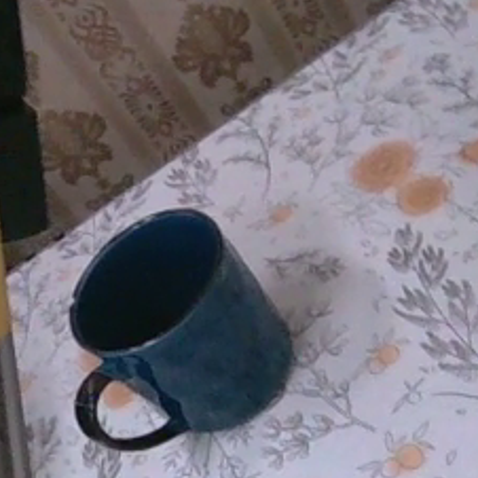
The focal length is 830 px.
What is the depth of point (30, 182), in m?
0.148
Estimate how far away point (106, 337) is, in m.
0.429
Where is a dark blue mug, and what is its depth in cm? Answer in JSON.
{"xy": [187, 320], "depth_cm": 36.8}
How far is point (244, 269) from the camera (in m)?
0.404
